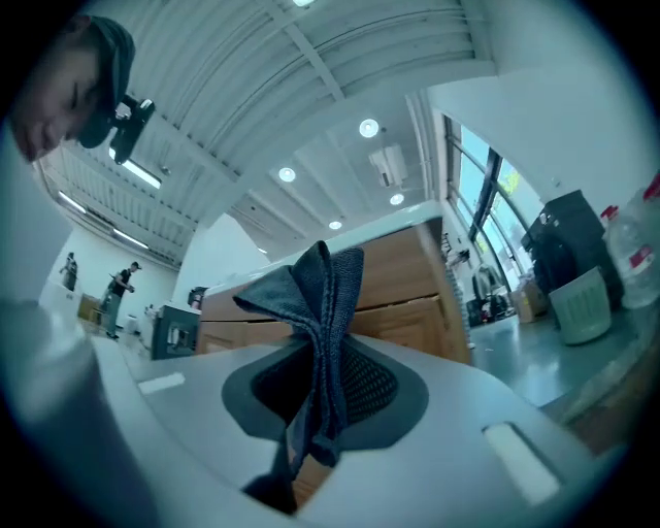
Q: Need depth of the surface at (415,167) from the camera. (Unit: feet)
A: roughly 15.4 feet
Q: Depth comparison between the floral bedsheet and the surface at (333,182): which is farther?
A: no floral bedsheet in view
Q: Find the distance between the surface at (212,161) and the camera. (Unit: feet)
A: roughly 5.9 feet
